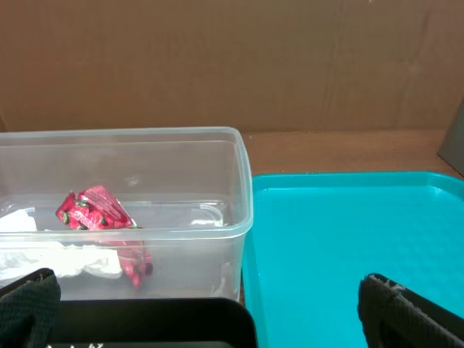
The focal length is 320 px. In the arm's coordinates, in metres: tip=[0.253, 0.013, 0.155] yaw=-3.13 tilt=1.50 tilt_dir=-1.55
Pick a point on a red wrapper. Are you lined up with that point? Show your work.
Red wrapper: pixel (92, 212)
Going straight down, the gripper lands: below the picture
Error right in the picture ≈ -0.133 m
Error up in the picture ≈ 0.207 m
Picture right, in the arm's axes = (cos(yaw), sin(yaw)) = (cos(-3.13), sin(-3.13)) = (-1.000, -0.012)
Picture up, in the arm's axes = (-sin(yaw), cos(yaw)) = (0.012, -1.000)
Move = error right · picture right + error up · picture up = -0.133 · (-1.000, -0.012) + 0.207 · (0.012, -1.000) = (0.135, -0.205) m
Target = tip + move = (0.253, 0.013) + (0.135, -0.205) = (0.388, -0.192) m
Distance to move = √(0.135² + (-0.205)²) = 0.245 m
Lined up (within 0.02 m)? 0.245 ≥ 0.02, so no
